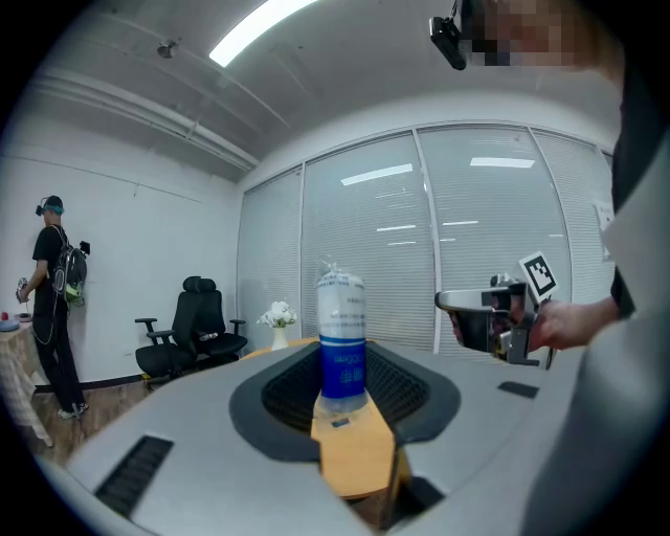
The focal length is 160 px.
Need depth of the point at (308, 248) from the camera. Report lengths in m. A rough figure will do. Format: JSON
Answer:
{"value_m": 1.4}
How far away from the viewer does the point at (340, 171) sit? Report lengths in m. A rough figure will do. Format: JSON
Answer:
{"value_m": 1.3}
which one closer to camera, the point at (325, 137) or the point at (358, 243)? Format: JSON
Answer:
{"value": "point at (358, 243)"}
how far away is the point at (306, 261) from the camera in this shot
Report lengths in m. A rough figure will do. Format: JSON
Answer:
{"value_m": 1.4}
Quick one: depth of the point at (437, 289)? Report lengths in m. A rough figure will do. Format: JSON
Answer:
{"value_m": 0.9}
